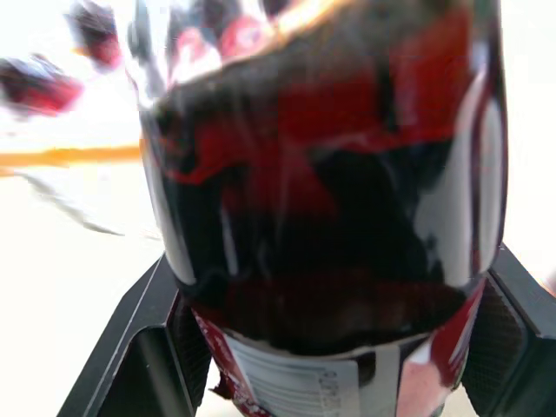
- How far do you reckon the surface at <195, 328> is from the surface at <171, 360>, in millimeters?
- 7 millimetres
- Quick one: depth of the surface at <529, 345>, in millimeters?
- 55 millimetres
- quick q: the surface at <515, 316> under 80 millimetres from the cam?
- yes
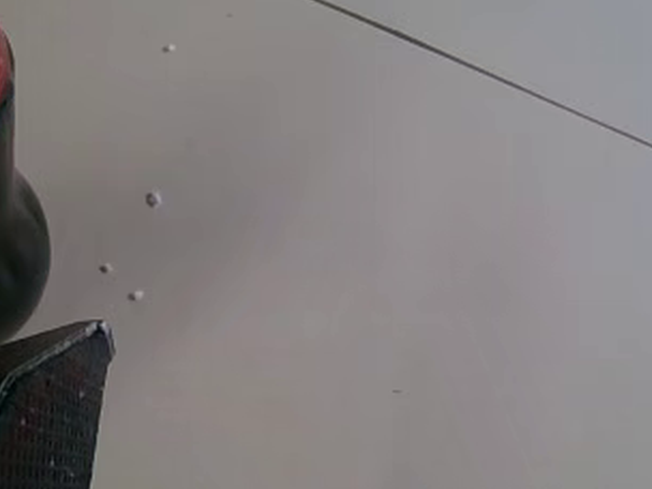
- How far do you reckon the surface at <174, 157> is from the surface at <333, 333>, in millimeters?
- 68 millimetres
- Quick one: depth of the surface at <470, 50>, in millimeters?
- 289 millimetres
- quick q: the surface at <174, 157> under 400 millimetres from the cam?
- yes
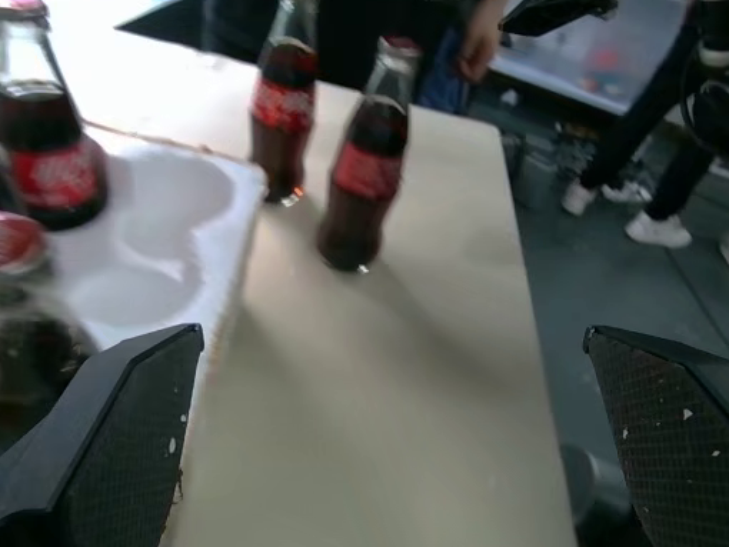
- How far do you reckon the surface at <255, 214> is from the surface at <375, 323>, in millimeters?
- 138 millimetres
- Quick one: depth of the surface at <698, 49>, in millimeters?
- 412 millimetres
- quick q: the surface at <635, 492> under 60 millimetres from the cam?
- no
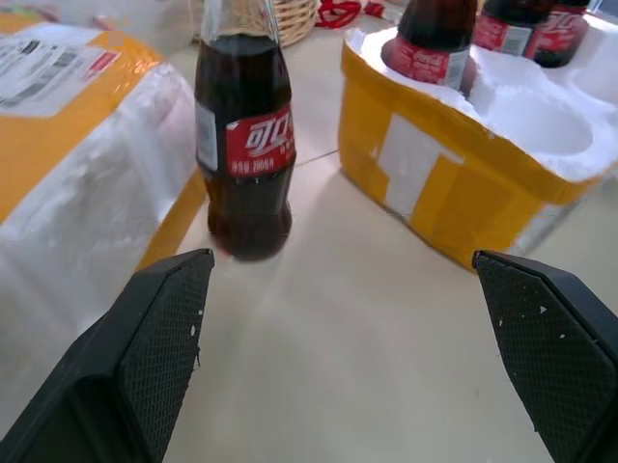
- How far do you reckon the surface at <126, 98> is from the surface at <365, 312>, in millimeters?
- 179 millimetres
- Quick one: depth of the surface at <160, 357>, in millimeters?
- 69 millimetres
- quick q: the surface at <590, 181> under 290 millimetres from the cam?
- yes
